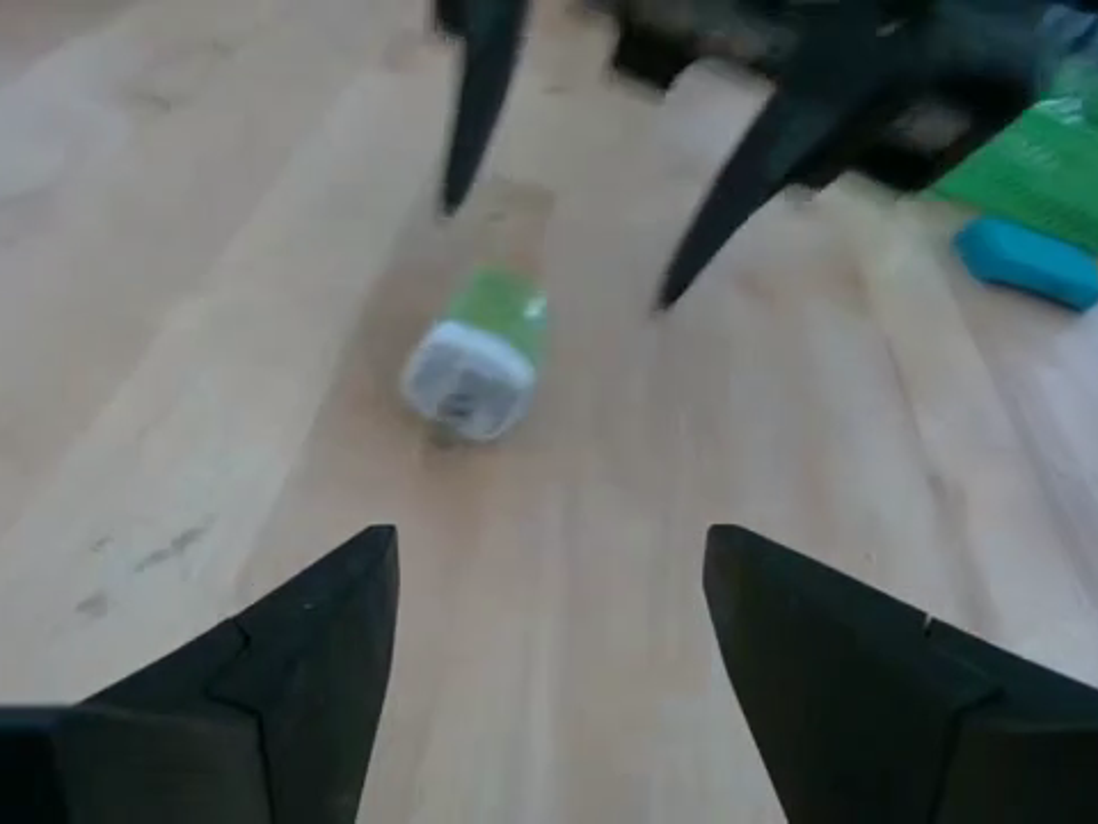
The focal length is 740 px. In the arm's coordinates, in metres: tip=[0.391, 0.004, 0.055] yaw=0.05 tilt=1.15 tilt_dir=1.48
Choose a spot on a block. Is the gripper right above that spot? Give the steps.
Block: at (479, 353)
Spot straight below the gripper: (453, 704)
Error right in the image ≈ -0.005 m (as if seen from straight overhead; perspective puts the point's pixel right of the landing spot)
Error up in the image ≈ 0.067 m
Image right, in the arm's axes = (cos(yaw), sin(yaw)) = (cos(0.05), sin(0.05)) = (0.999, 0.050)
Image up, in the arm's axes = (-sin(yaw), cos(yaw)) = (-0.050, 0.999)
Move = error right × image right + error up × image up = -0.005 × (0.999, 0.050) + 0.067 × (-0.050, 0.999) = (-0.008, 0.067) m
Target = tip + move = (0.391, 0.004) + (-0.008, 0.067) = (0.383, 0.071) m
Length of the move = √((-0.008)² + 0.067²) = 0.067 m
Lined up (within 0.02 m)? 0.067 ≥ 0.02, so no
